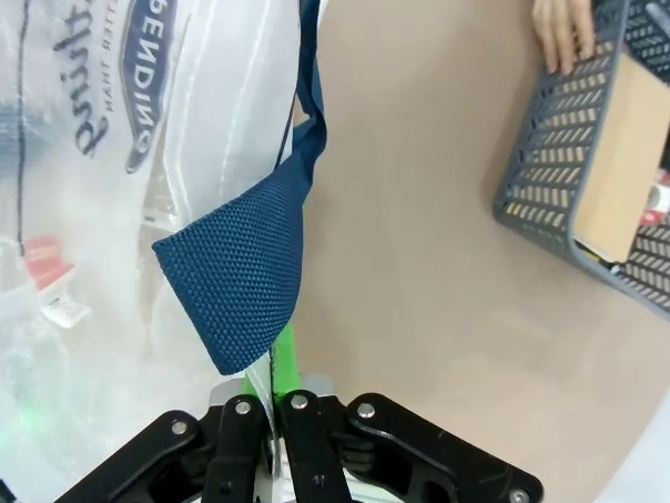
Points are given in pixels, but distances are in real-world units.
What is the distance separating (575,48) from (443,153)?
0.542 ft

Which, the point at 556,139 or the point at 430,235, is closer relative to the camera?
the point at 556,139

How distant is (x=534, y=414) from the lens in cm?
42.0

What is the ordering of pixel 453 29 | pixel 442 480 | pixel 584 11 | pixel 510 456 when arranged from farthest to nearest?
pixel 510 456, pixel 453 29, pixel 584 11, pixel 442 480

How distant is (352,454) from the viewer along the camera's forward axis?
3.89 inches

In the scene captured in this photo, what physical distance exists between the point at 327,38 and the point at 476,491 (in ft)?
1.188

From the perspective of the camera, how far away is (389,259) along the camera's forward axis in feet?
1.221

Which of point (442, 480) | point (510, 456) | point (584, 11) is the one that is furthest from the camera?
point (510, 456)

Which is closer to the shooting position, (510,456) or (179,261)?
(179,261)

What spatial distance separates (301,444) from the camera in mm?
86

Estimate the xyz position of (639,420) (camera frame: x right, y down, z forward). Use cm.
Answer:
(46.8, 25.4, 44.6)

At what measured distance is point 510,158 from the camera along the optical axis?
35.9 centimetres

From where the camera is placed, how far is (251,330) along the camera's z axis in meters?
0.096

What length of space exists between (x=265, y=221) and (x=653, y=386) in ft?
2.071

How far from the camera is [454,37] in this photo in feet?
1.117

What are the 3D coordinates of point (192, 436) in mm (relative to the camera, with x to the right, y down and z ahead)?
(-36, 47, 90)

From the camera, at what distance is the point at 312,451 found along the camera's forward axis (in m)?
0.084

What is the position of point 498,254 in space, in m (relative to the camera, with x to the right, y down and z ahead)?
(0.164, 0.003, 0.379)

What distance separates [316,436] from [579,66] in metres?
0.349

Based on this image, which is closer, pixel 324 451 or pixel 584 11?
pixel 324 451

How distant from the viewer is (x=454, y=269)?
37.8 cm

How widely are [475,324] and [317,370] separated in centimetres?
16.7
